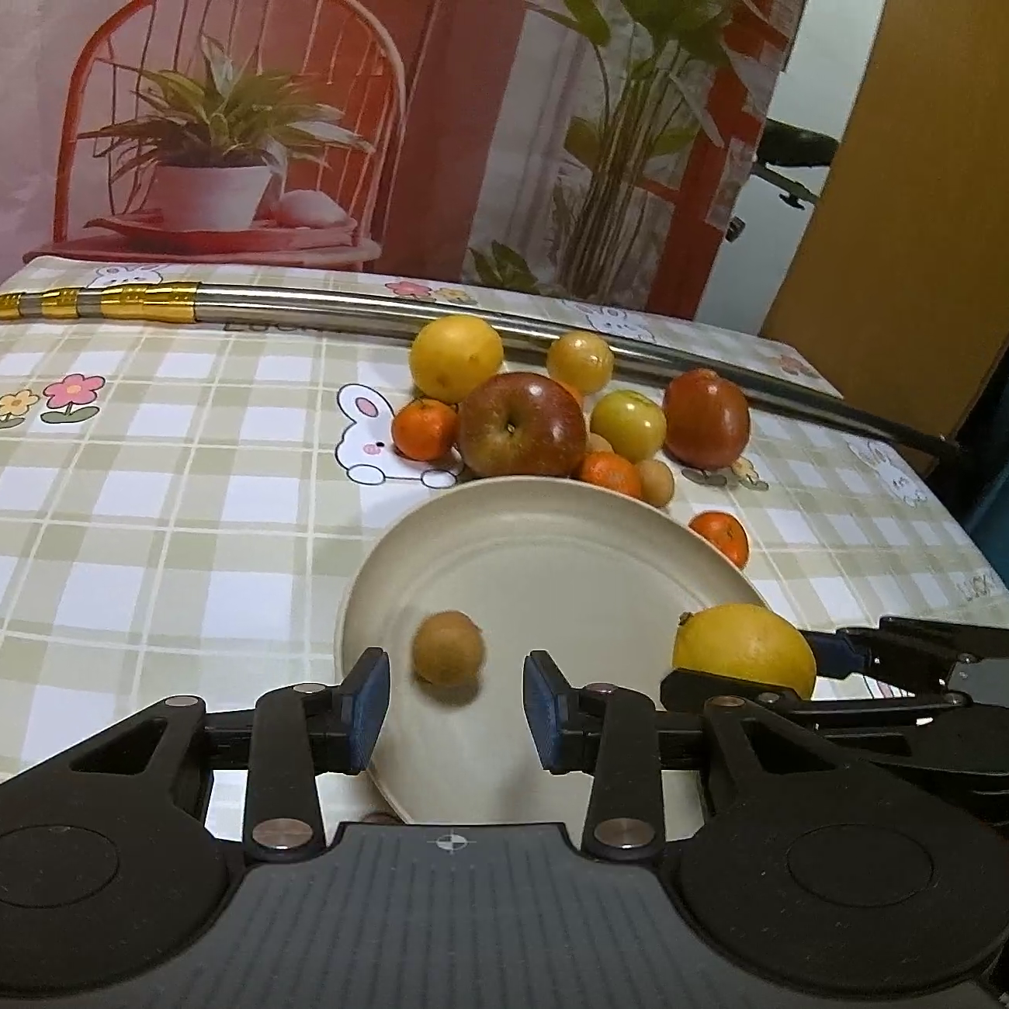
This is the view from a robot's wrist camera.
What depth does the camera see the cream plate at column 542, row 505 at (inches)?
10.5 in
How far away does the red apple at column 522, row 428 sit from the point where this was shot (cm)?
26.4 cm
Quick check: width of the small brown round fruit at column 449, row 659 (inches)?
1.0 in
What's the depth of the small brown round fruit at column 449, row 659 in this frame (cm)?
19.2 cm
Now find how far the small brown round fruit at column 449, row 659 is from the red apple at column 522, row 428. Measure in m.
0.119 m
